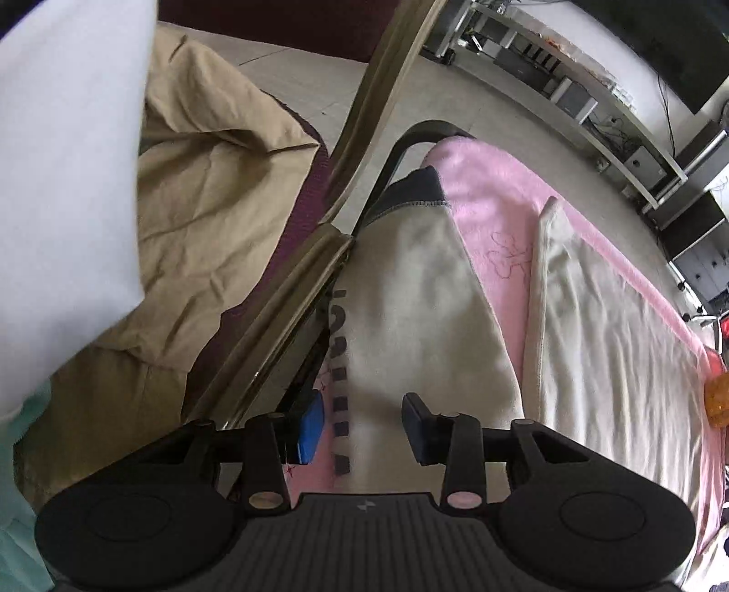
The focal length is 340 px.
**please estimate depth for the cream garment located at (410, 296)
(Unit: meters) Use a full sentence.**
In this image, the depth of the cream garment located at (410, 296) is roughly 0.192 metres.

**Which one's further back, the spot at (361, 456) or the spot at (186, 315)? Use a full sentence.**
Seen from the camera, of the spot at (361, 456) and the spot at (186, 315) the further one is the spot at (361, 456).

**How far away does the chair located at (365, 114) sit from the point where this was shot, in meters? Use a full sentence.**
Looking through the camera, the chair located at (365, 114) is about 0.204 metres away.

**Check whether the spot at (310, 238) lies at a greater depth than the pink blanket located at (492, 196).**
no

